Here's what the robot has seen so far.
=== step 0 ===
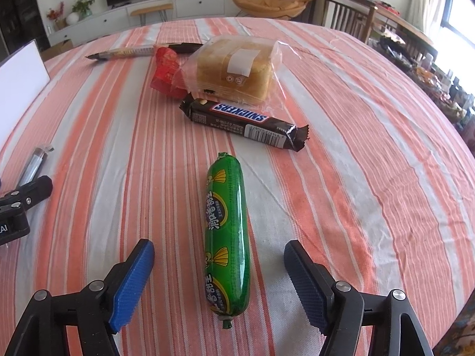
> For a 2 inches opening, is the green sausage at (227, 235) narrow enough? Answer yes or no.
Yes.
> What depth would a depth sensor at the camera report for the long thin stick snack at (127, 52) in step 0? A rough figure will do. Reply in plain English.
11 inches from the camera.
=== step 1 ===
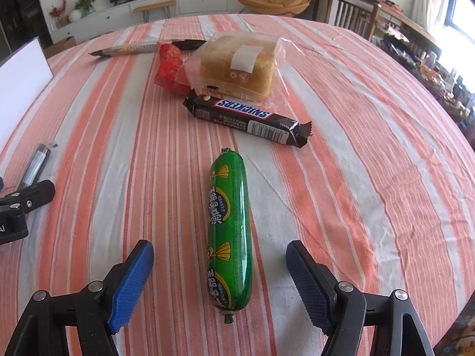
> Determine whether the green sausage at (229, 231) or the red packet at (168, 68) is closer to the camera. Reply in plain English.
I'd say the green sausage.
